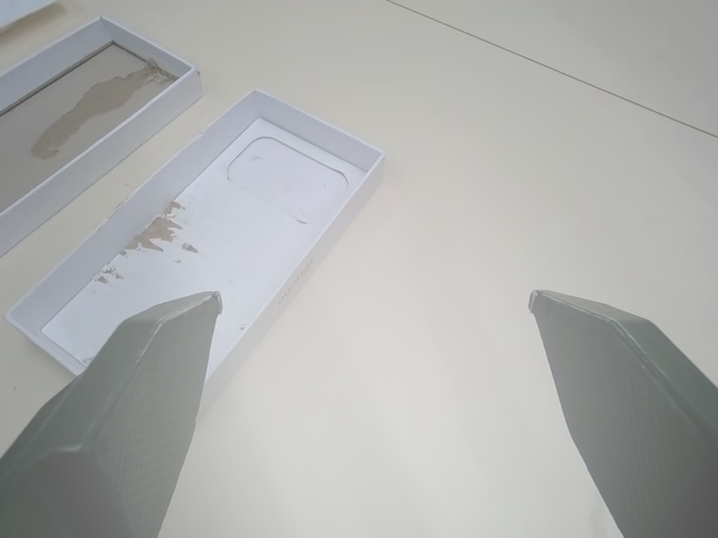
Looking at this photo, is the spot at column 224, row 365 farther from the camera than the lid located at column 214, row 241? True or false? false
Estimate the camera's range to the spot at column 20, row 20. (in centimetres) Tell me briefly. Looks like 33 cm.
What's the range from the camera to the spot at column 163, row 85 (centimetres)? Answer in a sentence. The spot at column 163, row 85 sits about 30 cm away.
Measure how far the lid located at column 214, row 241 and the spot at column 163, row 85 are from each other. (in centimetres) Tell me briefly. Approximately 13 cm.
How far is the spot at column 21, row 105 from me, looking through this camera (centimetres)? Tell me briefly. 29 cm or so.
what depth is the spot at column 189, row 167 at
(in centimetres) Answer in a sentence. Its depth is about 26 cm.
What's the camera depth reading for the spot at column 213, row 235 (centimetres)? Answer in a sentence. It's roughly 25 cm from the lens.
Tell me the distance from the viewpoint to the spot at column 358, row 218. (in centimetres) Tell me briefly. Roughly 27 cm from the viewpoint.
